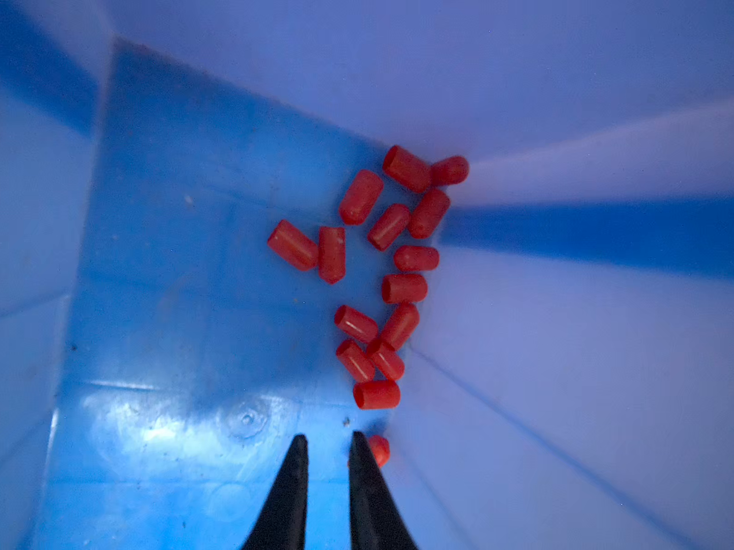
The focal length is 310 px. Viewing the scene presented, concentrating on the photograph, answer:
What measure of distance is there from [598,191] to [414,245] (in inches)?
2.46

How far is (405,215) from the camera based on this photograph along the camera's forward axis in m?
0.123

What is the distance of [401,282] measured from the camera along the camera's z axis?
0.126 metres

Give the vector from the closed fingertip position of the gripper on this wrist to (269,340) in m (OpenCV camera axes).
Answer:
(-0.028, -0.027, 0.021)

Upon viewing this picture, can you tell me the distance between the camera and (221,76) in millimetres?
95

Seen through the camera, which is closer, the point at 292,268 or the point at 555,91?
the point at 555,91

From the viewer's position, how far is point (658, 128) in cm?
7.5

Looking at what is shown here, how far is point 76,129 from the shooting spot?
0.245 feet

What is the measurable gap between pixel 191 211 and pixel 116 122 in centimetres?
3.1

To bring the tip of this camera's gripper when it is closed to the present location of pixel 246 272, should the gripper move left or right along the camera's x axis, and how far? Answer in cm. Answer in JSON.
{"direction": "left", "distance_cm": 3.4}

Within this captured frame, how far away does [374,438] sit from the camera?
137mm

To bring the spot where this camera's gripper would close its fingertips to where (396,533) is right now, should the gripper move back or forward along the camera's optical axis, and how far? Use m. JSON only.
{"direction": "back", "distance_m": 0.033}

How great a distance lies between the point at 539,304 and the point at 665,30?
0.058 meters

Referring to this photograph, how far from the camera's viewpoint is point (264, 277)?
112 millimetres

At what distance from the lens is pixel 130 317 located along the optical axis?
0.096 metres

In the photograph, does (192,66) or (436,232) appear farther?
(436,232)

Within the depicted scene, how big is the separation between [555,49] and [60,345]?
15.4cm

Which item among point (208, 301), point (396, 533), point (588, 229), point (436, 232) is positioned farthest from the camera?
point (436, 232)

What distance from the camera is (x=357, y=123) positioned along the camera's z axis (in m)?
0.110

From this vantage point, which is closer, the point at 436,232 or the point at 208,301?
the point at 208,301

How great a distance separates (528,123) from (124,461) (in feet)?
0.554

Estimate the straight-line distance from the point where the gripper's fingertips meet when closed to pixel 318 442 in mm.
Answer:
41

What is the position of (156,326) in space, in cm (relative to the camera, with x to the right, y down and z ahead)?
(-7.4, 1.7, 10.0)

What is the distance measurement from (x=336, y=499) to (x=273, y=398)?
0.057 meters

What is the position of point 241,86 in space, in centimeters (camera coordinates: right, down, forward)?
(-4.2, -5.9, 9.8)

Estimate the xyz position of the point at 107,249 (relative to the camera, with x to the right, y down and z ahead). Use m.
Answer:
(-0.084, -0.008, 0.090)

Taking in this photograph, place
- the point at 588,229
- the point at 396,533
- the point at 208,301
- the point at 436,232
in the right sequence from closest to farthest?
the point at 396,533
the point at 588,229
the point at 208,301
the point at 436,232
